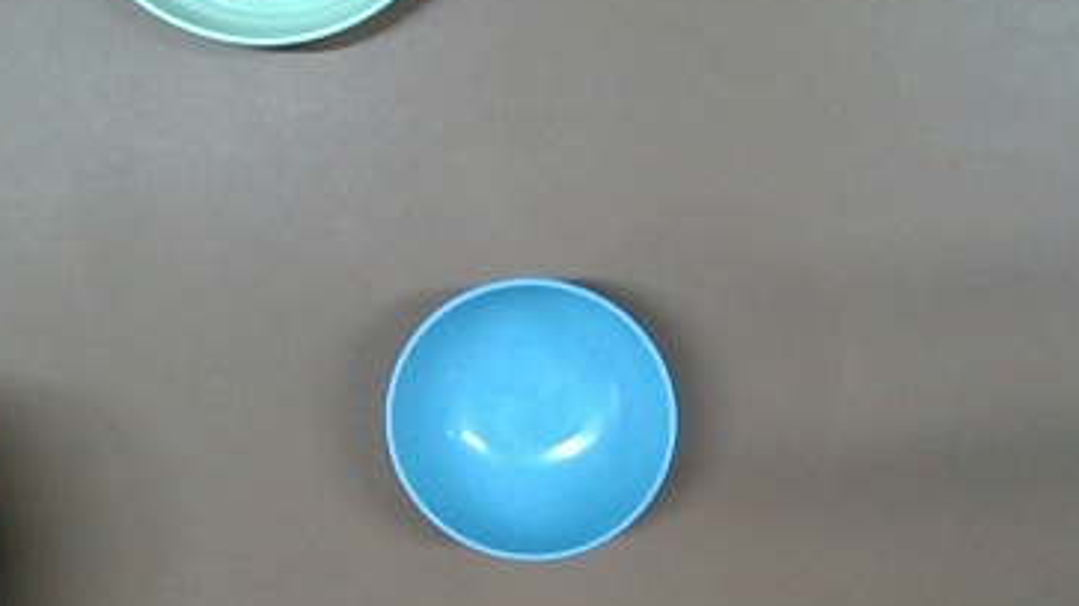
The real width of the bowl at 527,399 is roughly 14 centimeters.
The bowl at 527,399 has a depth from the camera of 59 centimeters.
